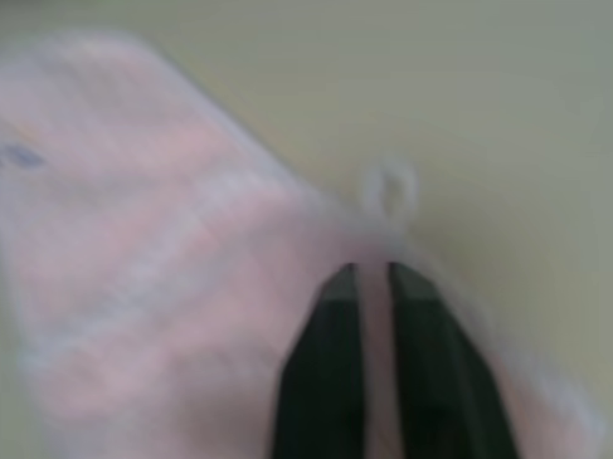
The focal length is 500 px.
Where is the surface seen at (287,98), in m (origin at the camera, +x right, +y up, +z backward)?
(-0.010, 0.070, -0.271)

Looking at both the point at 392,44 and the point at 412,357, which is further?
the point at 392,44

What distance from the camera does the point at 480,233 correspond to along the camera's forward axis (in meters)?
0.184

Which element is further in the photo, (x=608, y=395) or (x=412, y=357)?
(x=608, y=395)

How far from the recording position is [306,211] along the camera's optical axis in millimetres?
213

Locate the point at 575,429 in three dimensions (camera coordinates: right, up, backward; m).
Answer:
(0.079, -0.058, -0.138)

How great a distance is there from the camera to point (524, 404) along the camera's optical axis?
14.7cm

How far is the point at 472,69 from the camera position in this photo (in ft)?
0.755

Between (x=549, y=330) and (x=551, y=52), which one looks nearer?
(x=549, y=330)

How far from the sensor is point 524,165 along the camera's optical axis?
192mm

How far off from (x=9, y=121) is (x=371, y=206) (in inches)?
8.56

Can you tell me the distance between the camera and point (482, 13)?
0.247 m

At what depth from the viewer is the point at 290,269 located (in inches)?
7.78

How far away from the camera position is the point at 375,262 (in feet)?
0.615

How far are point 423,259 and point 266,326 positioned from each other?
2.54 inches

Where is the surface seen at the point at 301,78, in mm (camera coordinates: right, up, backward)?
(-3, 82, -276)

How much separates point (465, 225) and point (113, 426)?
15.4 centimetres

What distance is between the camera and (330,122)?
0.813 feet

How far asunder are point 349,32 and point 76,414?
9.16 inches

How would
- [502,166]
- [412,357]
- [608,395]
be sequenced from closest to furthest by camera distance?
[412,357], [608,395], [502,166]

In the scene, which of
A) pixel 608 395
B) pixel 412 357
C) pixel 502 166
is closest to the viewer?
pixel 412 357

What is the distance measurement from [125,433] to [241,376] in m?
0.050

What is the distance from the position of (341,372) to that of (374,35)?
0.739ft
